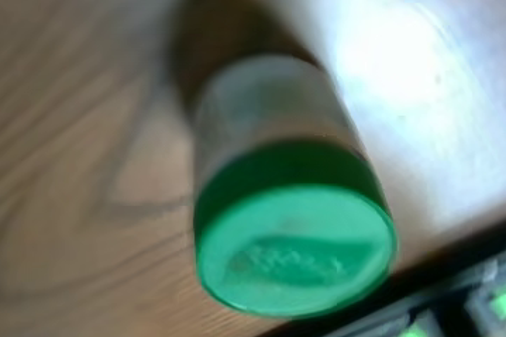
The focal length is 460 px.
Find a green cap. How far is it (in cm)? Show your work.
Location: (293, 222)
Endpoints: (194, 238), (391, 221)
Apparent span = √((391 − 194)² + (238 − 221)²) = 198 px
Physical span ≈ 5.9 cm
Distance from the camera = focal length × physical span ÷ apparent span = 460 × 5.9 ÷ 198 = 13.7 cm
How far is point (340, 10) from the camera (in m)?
0.174
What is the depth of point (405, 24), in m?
0.179
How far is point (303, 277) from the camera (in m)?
0.151
